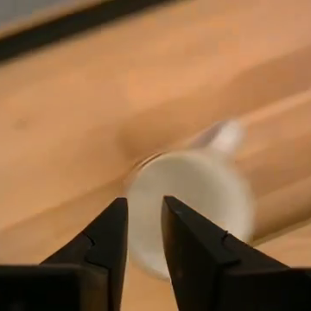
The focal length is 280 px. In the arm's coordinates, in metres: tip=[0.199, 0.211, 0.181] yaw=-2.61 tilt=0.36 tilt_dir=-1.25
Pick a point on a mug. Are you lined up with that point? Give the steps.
Mug: pixel (192, 194)
Going straight down, the gripper lands at: (113, 177)
Error right in the picture ≈ 0.045 m
Error up in the picture ≈ -0.004 m
Picture right, in the arm's axes = (cos(yaw), sin(yaw)) = (cos(-2.61), sin(-2.61)) = (-0.862, -0.507)
Picture up, in the arm's axes = (-sin(yaw), cos(yaw)) = (0.507, -0.862)
Move = error right × picture right + error up × picture up = 0.045 × (-0.862, -0.507) + (-0.004) × (0.507, -0.862) = (-0.041, -0.019) m
Goal = tip + move = (0.199, 0.211) + (-0.041, -0.019) = (0.158, 0.192) m
Length of the move = √((-0.041)² + (-0.019)²) = 0.045 m
Lined up (within 0.02 m)? 0.045 ≥ 0.02, so no
